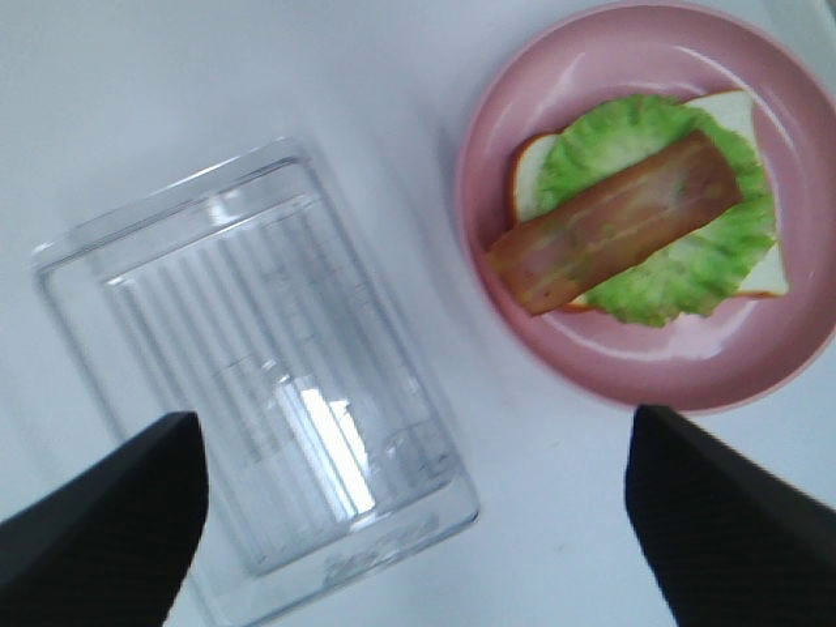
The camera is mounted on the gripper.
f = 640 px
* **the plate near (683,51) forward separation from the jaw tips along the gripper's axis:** 25.6 cm
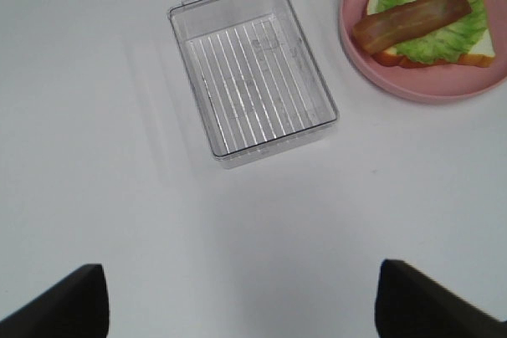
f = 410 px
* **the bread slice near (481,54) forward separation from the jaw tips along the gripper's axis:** 35.9 cm
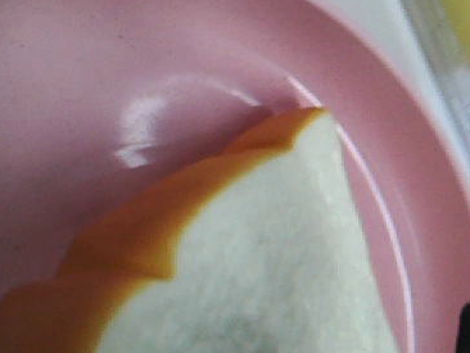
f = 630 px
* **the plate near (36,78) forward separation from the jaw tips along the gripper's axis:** 4.4 cm
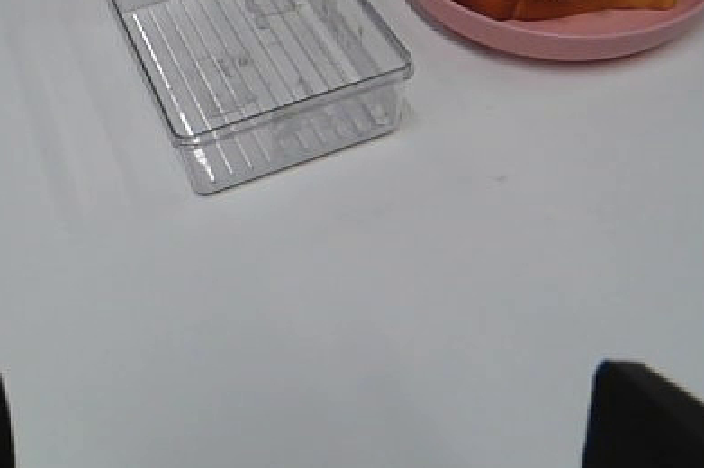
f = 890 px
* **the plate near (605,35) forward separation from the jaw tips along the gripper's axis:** 39.5 cm
